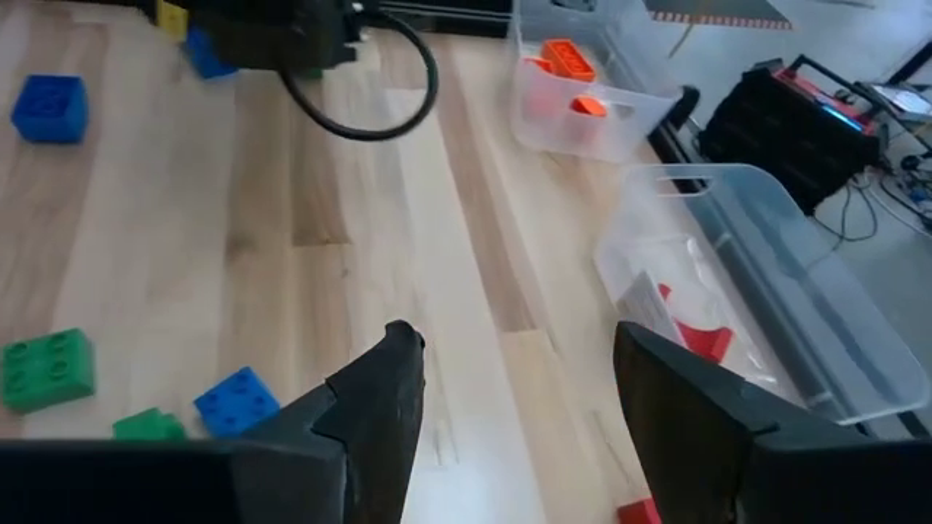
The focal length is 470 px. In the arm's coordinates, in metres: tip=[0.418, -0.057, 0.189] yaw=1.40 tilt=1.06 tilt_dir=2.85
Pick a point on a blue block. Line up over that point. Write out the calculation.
Blue block: pixel (50, 109)
Where the gripper would land: (420, 518)
Error right in the picture ≈ -0.280 m
Error up in the picture ≈ 0.235 m
Picture right, in the arm's axes = (cos(yaw), sin(yaw)) = (cos(1.40), sin(1.40)) = (0.170, 0.985)
Picture up, in the arm's axes = (-sin(yaw), cos(yaw)) = (-0.985, 0.170)
Move = error right × picture right + error up × picture up = -0.280 × (0.170, 0.985) + 0.235 × (-0.985, 0.170) = (-0.279, -0.236) m
New position = tip + move = (0.418, -0.057) + (-0.279, -0.236) = (0.139, -0.293) m
Length of the move = √((-0.279)² + (-0.236)²) = 0.365 m
Lined up already (within 0.02 m)? 0.365 ≥ 0.02, so no
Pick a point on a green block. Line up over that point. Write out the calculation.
Green block: pixel (47, 361)
Where the gripper would land: (420, 518)
Error right in the picture ≈ -0.199 m
Error up in the picture ≈ 0.058 m
Picture right, in the arm's axes = (cos(yaw), sin(yaw)) = (cos(1.40), sin(1.40)) = (0.170, 0.985)
Picture up, in the arm's axes = (-sin(yaw), cos(yaw)) = (-0.985, 0.170)
Move = error right × picture right + error up × picture up = -0.199 × (0.170, 0.985) + 0.058 × (-0.985, 0.170) = (-0.091, -0.186) m
New position = tip + move = (0.418, -0.057) + (-0.091, -0.186) = (0.327, -0.243) m
Length of the move = √((-0.091)² + (-0.186)²) = 0.207 m
Lined up already (within 0.02 m)? 0.207 ≥ 0.02, so no
